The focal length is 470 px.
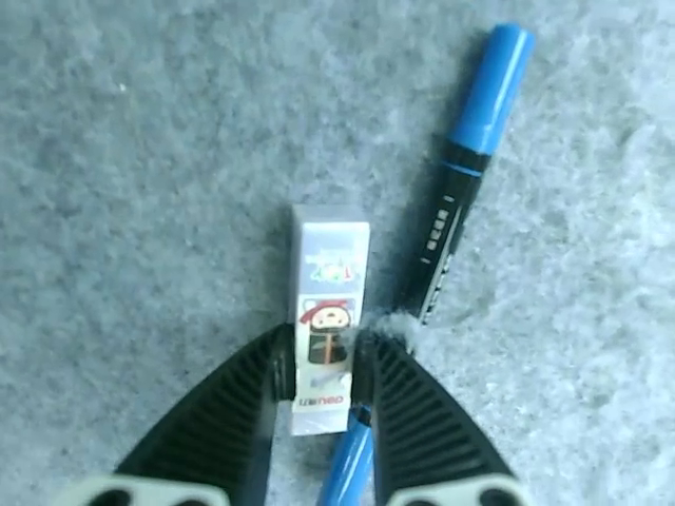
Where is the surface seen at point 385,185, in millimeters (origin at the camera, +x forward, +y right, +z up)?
(115, 9, 17)

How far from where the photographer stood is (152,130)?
0.110 meters

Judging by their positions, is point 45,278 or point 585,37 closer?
point 585,37

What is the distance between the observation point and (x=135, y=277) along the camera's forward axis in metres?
0.125

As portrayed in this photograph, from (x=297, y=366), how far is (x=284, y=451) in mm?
45

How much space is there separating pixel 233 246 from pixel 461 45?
0.071 m

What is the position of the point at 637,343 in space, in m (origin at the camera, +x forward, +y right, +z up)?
(0.130, 0.079, -0.024)

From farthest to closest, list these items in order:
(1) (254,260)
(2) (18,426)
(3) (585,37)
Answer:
(2) (18,426) → (1) (254,260) → (3) (585,37)

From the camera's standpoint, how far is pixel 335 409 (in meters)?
0.127

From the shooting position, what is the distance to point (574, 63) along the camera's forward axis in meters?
0.103

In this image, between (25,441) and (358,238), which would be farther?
(25,441)

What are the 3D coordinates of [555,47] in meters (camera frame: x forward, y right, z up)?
(0.102, 0.044, 0.044)

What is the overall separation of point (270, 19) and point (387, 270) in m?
0.064

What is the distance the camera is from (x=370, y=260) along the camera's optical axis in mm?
122

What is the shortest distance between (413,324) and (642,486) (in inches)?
3.77

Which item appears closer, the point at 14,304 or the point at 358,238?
the point at 358,238

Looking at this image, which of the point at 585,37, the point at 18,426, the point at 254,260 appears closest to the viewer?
the point at 585,37

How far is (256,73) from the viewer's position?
0.345 feet

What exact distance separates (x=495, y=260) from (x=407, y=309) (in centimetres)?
2.6

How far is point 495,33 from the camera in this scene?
99 millimetres

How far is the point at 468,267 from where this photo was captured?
0.402 ft

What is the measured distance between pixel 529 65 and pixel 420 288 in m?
0.056

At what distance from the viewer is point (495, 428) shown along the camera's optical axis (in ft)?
0.467
